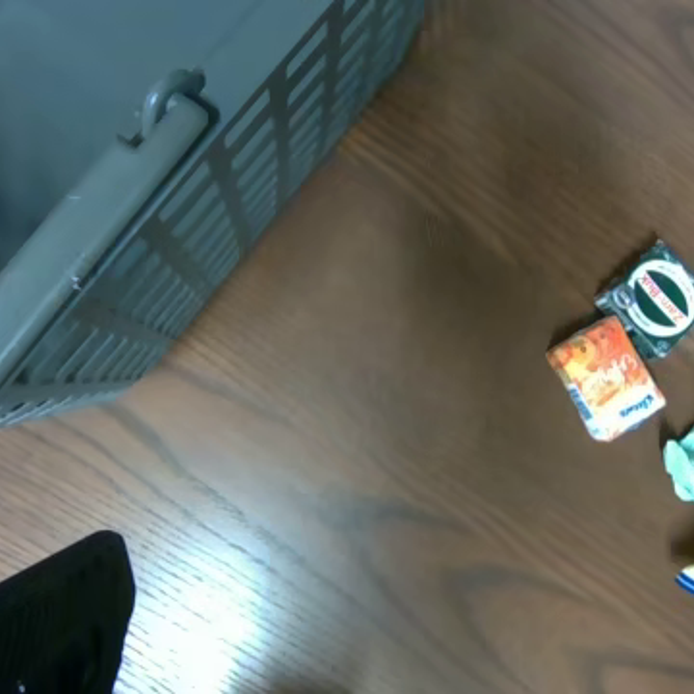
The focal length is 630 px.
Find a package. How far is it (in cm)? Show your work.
Location: (598, 365)
Edges: (579, 334), (634, 427)
Size in pixels = sqrt((634 - 579)^2 + (427 - 334)^2) = 108 px
Real size: about 7.5 cm
Depth = focal length * real size / size in pixels = 630 * 7.5 / 108 = 43.8 cm
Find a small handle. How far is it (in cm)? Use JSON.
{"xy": [186, 80], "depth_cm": 15.9}
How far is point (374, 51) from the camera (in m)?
0.33
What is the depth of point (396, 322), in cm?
44.4
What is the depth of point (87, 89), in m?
0.40
